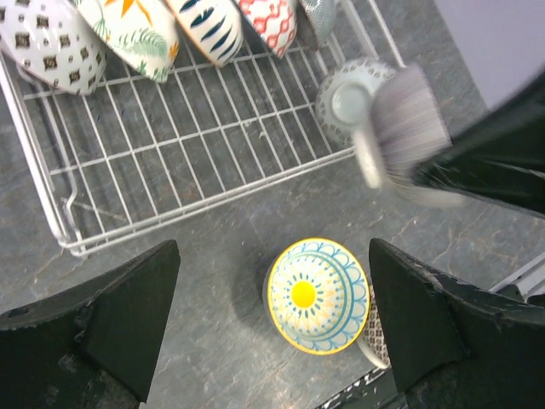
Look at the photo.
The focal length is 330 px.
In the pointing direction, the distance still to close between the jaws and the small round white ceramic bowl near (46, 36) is 20.0 centimetres.
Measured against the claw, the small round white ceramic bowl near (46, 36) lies left.
